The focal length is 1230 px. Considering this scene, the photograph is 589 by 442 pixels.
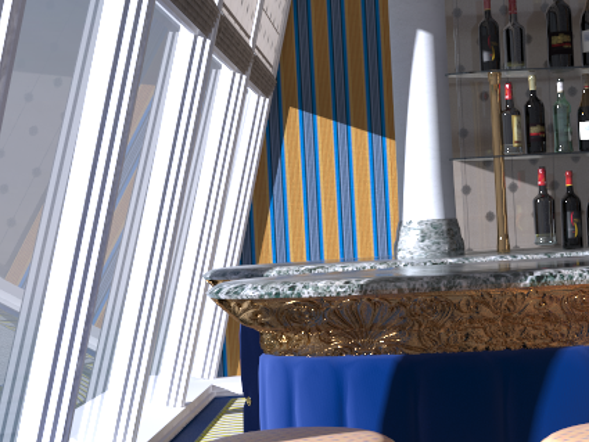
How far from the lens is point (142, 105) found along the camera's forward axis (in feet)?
82.2

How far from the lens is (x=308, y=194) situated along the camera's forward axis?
9224mm

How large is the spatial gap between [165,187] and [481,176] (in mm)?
2681

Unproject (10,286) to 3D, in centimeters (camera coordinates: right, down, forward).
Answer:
(-535, 123, 2359)

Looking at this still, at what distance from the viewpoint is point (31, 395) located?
23.2 feet

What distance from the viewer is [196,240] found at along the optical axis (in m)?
7.73

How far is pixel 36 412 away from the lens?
4741 mm

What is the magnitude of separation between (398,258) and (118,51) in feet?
5.06

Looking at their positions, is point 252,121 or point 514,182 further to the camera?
point 252,121

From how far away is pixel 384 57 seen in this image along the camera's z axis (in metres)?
9.18

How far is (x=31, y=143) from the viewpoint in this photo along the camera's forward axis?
23810 millimetres

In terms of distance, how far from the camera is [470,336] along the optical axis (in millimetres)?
2535

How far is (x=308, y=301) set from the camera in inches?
100

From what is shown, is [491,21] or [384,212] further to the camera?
[384,212]

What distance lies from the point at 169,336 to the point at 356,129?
448 centimetres

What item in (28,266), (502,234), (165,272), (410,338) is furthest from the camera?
(28,266)

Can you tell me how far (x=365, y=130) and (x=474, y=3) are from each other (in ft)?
17.5

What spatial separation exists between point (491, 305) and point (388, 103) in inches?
267

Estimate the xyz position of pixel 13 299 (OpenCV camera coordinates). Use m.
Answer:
(-5.31, 1.50, 23.63)

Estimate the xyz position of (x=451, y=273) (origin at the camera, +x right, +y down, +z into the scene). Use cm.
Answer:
(33, 11, 253)

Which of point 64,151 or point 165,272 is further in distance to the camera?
point 64,151

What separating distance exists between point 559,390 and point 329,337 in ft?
1.62

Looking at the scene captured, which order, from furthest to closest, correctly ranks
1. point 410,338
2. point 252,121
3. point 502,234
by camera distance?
point 252,121 → point 502,234 → point 410,338
